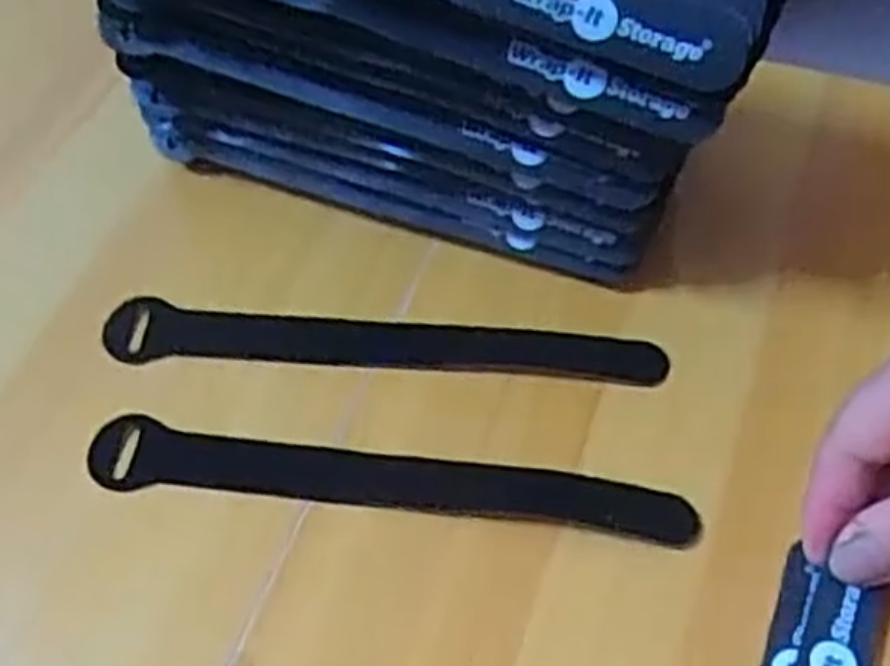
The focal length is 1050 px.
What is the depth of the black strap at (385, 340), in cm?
37.3
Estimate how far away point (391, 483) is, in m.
0.339
